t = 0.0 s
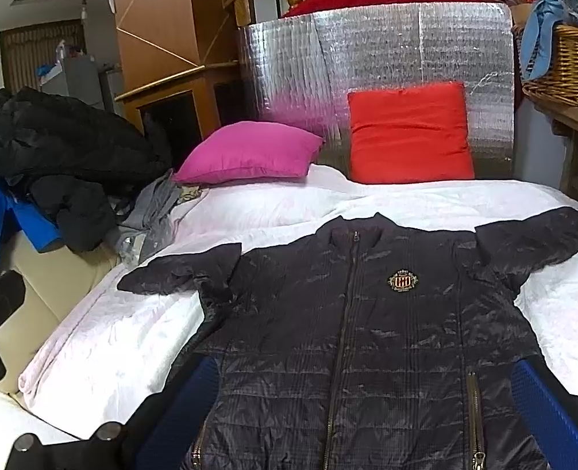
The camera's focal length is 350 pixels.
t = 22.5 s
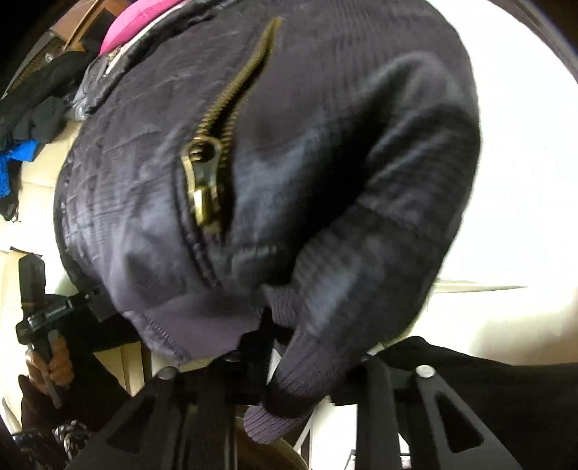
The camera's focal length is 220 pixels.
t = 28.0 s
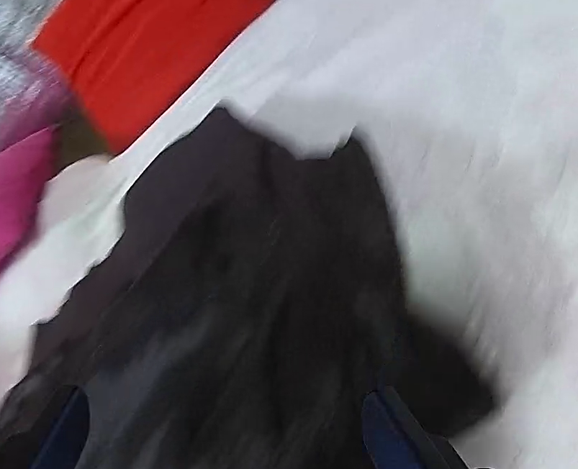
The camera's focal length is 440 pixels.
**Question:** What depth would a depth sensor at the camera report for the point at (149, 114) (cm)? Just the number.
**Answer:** 69.4

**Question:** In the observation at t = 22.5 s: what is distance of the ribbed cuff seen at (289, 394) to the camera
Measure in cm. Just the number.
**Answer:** 7.0

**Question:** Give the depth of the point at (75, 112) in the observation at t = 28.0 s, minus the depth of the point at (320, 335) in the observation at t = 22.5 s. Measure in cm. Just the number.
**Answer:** 86.4

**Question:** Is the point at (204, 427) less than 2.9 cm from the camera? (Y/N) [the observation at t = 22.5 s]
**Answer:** N

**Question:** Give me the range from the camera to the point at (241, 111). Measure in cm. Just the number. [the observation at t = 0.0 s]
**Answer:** 134.4

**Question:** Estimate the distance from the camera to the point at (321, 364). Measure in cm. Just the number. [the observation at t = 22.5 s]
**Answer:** 6.4

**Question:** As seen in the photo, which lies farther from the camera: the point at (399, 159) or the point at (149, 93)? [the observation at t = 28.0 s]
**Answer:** point at (149, 93)

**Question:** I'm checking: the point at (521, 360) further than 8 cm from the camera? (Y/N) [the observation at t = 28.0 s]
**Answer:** Y

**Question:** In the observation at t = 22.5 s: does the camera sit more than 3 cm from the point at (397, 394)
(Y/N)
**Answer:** Y

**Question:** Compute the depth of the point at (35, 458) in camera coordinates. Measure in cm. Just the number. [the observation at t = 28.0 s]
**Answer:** 6.9

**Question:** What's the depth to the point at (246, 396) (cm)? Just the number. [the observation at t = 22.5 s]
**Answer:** 6.5

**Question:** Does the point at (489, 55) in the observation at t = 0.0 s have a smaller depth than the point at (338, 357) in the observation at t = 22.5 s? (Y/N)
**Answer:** N

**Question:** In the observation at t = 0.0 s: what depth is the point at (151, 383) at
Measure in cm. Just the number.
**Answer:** 48.0

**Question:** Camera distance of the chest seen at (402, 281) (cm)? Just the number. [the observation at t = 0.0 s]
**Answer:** 55.1

